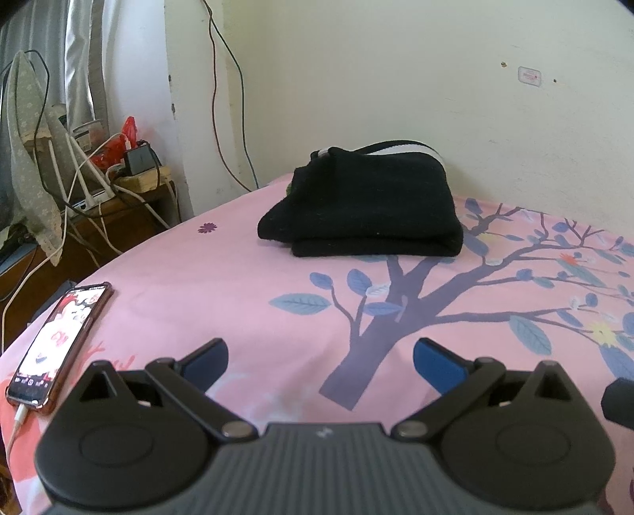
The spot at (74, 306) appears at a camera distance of 24 cm.
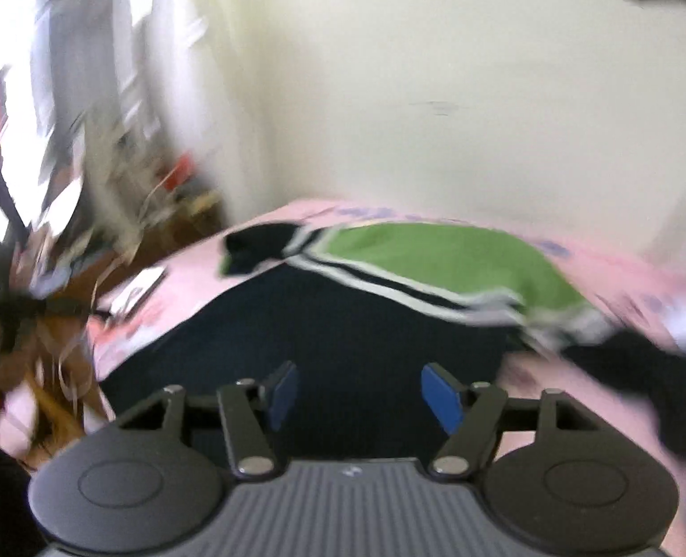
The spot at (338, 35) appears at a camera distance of 53 cm.
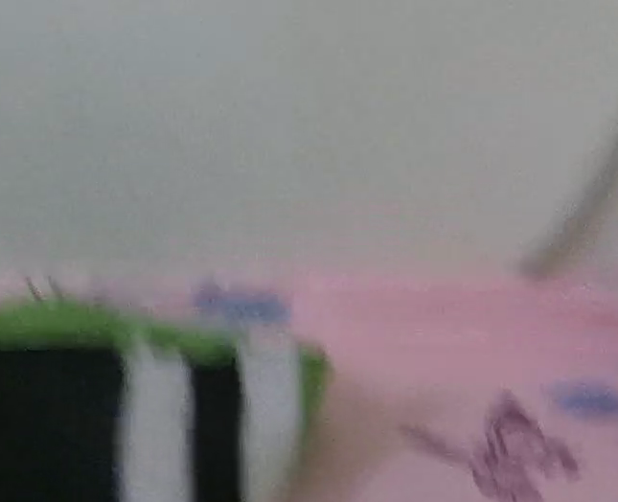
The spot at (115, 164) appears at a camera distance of 38 cm.
